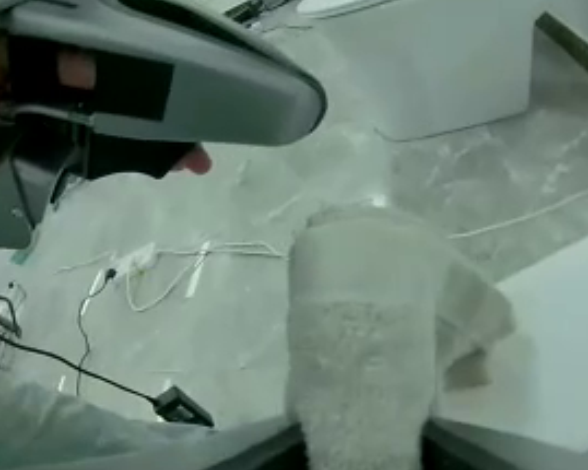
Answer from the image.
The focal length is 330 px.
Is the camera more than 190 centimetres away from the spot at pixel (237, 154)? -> No.
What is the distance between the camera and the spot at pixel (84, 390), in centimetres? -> 94.6 centimetres.
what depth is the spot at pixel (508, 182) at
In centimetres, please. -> 64.4 centimetres.
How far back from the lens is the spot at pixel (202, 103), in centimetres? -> 10.4 centimetres.
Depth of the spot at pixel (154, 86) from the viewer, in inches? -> 3.8 inches.
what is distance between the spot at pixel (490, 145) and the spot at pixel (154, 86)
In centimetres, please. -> 85.4 centimetres.
